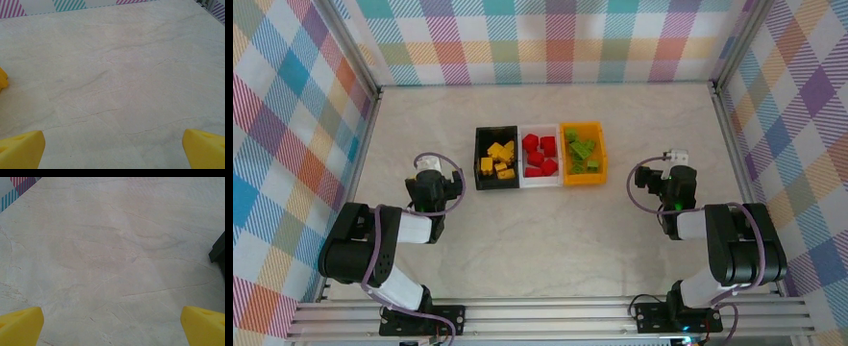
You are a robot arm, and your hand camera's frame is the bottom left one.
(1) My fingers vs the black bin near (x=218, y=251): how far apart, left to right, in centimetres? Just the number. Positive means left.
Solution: -12.9
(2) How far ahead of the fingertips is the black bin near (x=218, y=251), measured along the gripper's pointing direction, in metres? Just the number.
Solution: 0.084
